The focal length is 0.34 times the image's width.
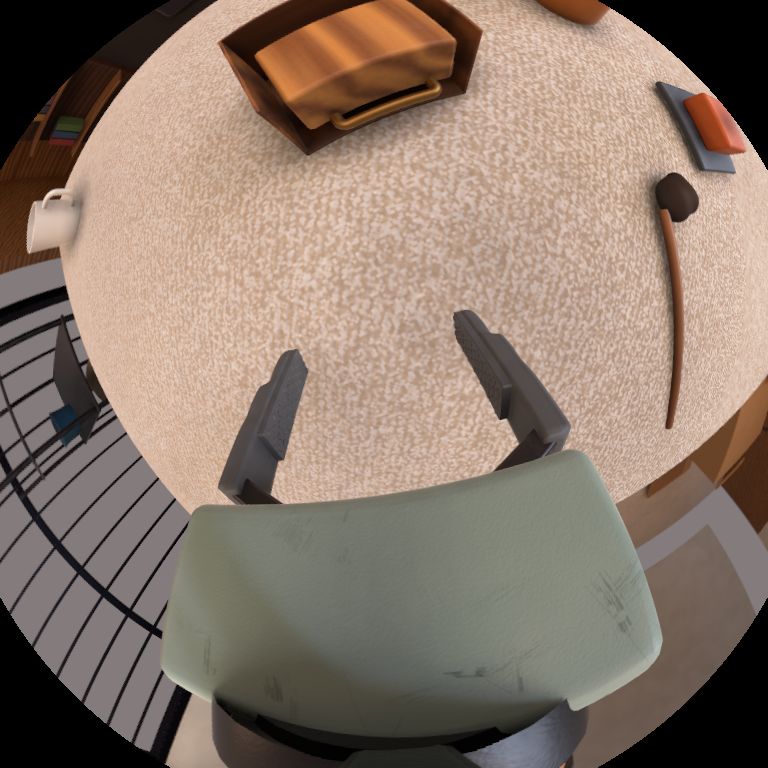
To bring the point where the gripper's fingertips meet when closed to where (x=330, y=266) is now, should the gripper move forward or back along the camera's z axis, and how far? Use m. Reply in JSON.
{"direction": "forward", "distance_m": 0.053}

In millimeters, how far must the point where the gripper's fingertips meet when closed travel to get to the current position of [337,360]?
91

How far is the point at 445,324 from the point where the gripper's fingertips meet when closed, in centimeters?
8.3

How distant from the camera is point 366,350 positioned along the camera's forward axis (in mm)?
210

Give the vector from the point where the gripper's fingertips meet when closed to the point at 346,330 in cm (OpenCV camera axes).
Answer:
(-2.6, -2.1, 7.2)

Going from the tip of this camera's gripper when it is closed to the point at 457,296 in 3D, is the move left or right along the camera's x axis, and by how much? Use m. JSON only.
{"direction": "right", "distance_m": 0.058}

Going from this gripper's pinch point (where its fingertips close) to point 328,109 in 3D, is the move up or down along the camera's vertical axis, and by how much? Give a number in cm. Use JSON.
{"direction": "up", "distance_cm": 15.3}

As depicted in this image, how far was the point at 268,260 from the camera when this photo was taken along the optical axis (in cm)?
18.7

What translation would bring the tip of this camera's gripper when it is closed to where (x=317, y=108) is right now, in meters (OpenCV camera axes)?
(-0.037, -0.149, -0.038)

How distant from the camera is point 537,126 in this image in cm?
11.3

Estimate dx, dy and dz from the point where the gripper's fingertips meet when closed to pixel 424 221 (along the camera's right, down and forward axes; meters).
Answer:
(0.033, -0.096, 0.031)

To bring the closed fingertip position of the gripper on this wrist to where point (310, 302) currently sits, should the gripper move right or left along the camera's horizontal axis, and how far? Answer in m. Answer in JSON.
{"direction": "left", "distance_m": 0.055}

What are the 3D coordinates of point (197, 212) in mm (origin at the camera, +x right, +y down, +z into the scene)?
(-178, -164, 170)

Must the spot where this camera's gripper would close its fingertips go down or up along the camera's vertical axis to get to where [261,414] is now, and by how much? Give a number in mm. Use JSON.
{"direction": "down", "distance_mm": 33}

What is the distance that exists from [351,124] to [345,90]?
0.085 feet

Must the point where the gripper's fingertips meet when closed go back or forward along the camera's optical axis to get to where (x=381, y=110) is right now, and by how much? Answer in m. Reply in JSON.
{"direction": "back", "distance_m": 0.031}

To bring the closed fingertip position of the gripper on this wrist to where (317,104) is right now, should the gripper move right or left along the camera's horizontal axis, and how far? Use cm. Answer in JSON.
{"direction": "left", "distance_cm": 3.6}

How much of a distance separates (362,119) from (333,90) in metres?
0.029

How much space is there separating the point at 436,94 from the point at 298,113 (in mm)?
88

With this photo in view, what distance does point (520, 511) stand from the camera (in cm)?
3.3
